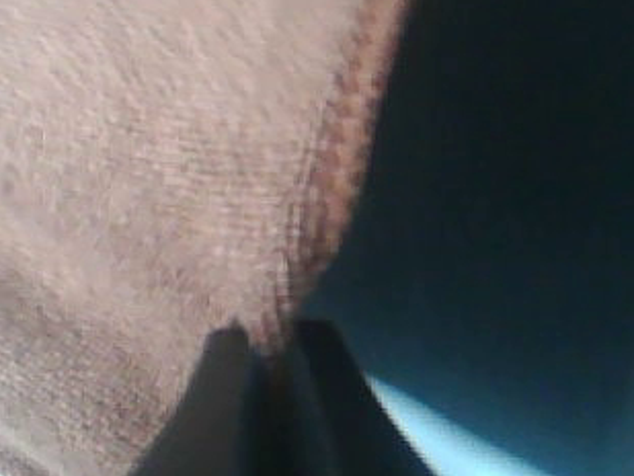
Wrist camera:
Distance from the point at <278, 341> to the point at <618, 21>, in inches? 3.5 in
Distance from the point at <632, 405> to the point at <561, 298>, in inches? 0.9 in
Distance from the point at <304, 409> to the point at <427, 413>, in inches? 5.0 in
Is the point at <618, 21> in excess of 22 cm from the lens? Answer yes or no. no
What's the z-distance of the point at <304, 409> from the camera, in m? 0.098 m
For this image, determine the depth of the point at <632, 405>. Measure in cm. 19.5 cm
